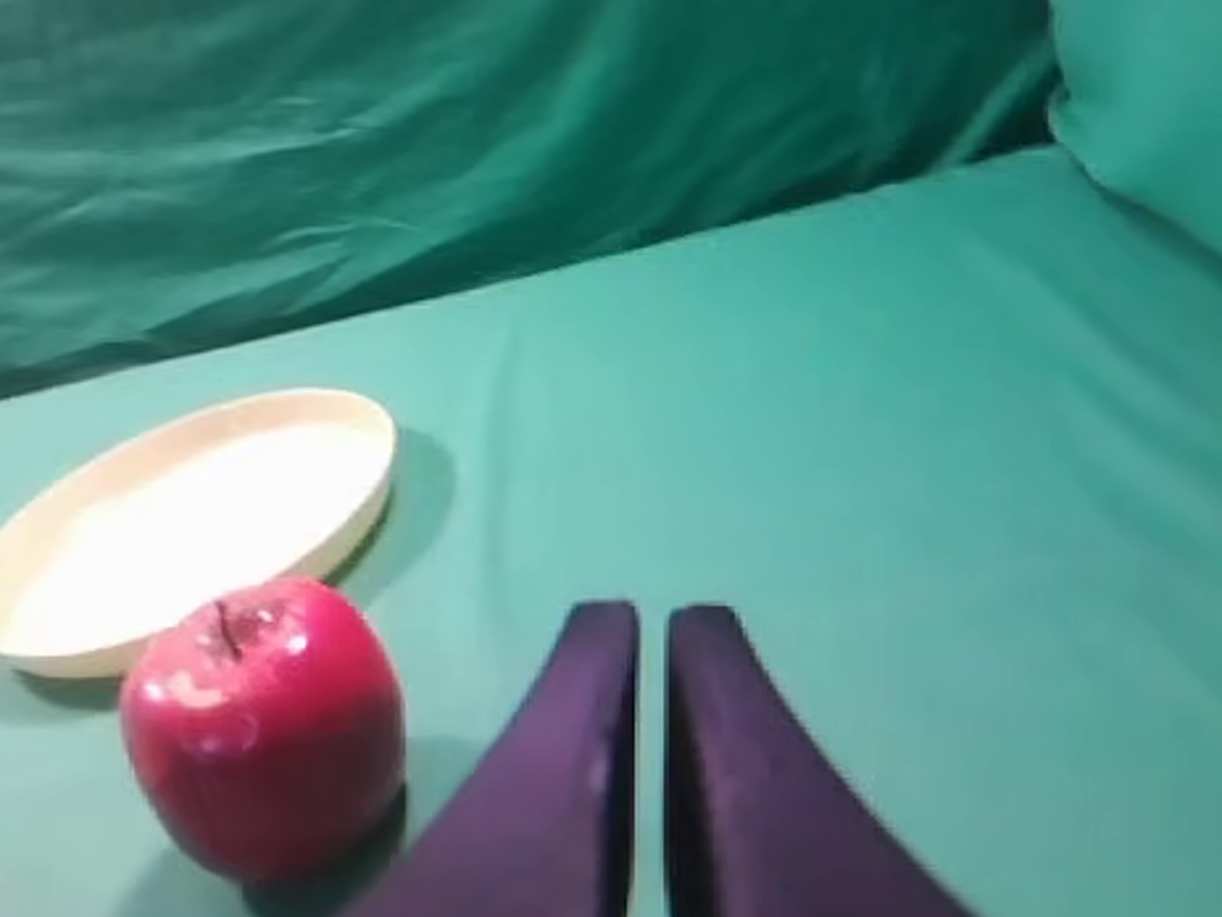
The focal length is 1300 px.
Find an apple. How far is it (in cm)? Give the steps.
Pixel: (259, 707)
Edge pixels: (206, 606), (332, 858)
Span in the image = √((332 − 206)² + (858 − 606)²) = 282 px
Actual span ≈ 8.0 cm
Distance from the camera = focal length × actual span / span in the image = 1300 × 8.0 / 282 = 36.9 cm
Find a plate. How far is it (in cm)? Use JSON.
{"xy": [248, 491], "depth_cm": 59.0}
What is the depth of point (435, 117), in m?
0.74
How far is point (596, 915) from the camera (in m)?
0.07
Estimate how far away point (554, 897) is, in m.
0.07
